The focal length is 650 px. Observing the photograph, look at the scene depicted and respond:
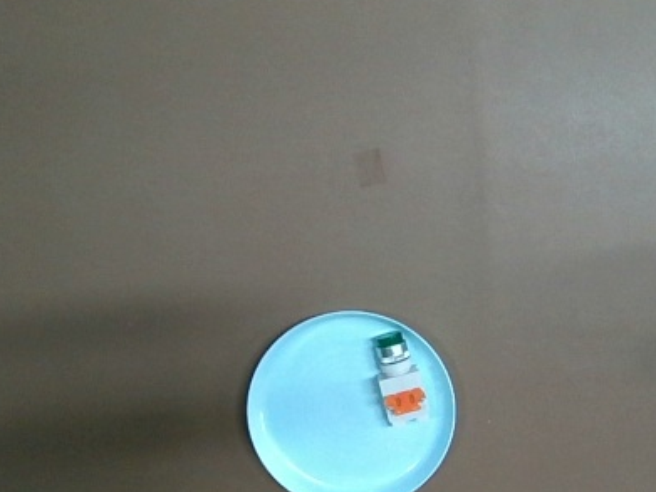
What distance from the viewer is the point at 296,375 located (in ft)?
1.90

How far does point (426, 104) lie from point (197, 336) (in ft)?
0.93

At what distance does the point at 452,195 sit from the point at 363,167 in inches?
3.16

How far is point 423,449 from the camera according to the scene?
1.882ft

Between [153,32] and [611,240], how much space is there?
428 millimetres

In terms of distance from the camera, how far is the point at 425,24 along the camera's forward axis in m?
0.55

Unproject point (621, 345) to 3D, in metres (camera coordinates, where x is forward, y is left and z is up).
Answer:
(0.557, -0.265, -0.089)

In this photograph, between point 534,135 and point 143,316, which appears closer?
point 534,135

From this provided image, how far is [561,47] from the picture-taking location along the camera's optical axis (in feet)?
1.79

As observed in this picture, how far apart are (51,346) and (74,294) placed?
0.173 ft

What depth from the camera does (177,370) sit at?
59.2 cm

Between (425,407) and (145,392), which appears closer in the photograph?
(425,407)

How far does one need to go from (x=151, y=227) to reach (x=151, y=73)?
0.13m

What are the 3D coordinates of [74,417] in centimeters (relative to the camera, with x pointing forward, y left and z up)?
(60.3, 22.8, -15.6)

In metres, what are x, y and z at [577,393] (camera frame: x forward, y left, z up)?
(0.563, -0.228, -0.134)

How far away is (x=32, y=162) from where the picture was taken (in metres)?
0.59

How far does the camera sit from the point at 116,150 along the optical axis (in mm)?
583

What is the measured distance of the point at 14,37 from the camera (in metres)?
0.58

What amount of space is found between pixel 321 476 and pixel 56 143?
0.37 m

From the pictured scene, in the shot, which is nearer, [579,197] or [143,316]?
[579,197]

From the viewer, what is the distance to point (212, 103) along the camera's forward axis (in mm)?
573
